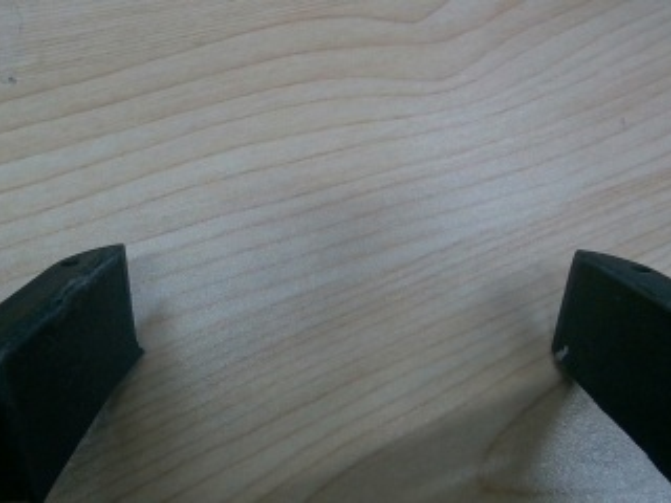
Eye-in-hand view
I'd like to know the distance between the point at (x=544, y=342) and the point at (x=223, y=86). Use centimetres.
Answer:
10.5 cm
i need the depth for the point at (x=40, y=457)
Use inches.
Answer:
2.4 in
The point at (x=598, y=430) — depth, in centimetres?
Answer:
9.4 cm
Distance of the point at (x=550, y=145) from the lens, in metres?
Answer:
0.125 m
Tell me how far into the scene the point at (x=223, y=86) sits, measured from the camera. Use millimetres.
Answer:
127 mm
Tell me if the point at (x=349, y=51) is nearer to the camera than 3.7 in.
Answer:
No
